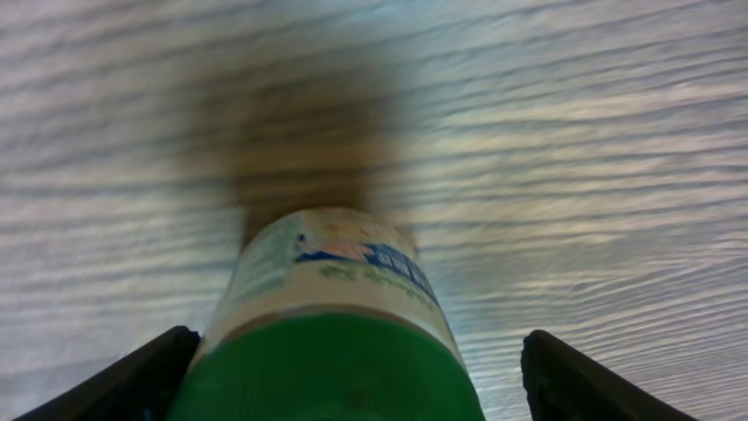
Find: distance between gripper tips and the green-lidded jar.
around 0.029 m
